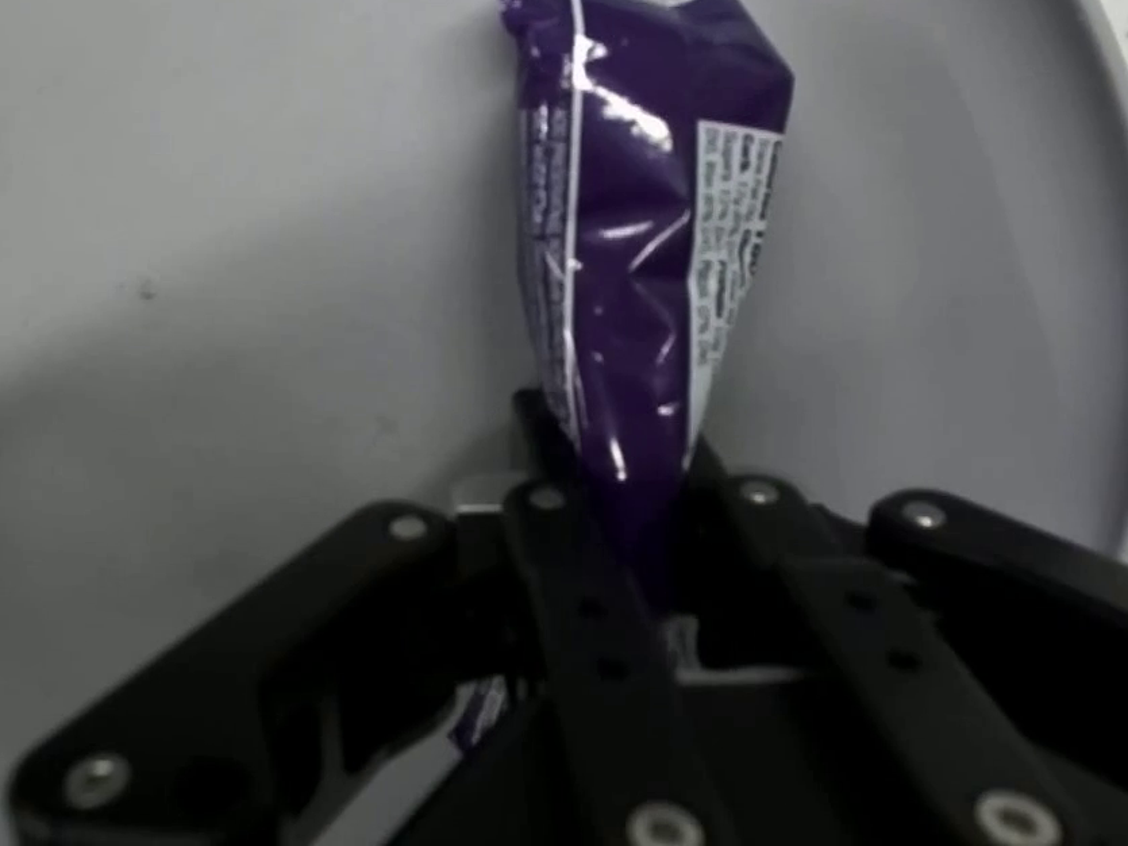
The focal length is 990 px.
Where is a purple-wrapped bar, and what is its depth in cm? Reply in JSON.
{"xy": [631, 196], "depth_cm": 13.3}
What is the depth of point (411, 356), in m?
0.173
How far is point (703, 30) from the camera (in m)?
0.135
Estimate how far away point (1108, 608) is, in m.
0.101
